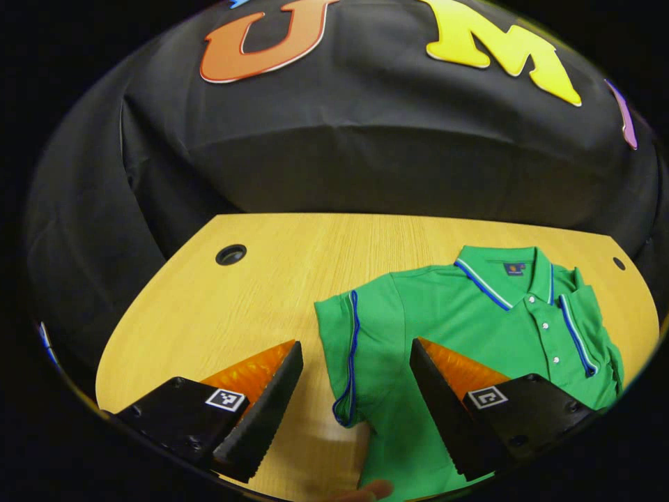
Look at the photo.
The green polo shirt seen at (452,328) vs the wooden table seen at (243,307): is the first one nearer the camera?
yep
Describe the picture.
A two-jawed gripper with orange inner parts reaches over a green polo shirt on a light wooden table, with colorful letters on a black cover behind it.
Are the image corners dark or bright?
The corners are dark, with the scene fading to black around a curved, fisheye-like view.
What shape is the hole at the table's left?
The hole at the left of the table looks round, slightly oval from this angle.
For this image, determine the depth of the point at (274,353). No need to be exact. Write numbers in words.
five inches
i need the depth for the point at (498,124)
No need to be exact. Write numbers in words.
nine inches
